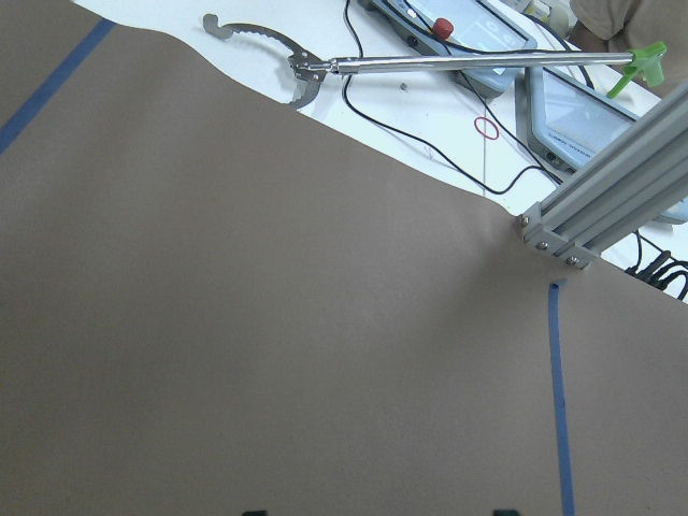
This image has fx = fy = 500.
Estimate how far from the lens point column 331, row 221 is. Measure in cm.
35.7 centimeters
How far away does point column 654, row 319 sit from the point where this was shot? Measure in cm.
46.0 centimeters
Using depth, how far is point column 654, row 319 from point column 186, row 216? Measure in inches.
16.5 inches
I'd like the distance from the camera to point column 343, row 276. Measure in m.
0.337 meters
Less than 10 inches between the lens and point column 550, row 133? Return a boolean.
false
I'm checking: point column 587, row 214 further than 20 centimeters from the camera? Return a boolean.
true
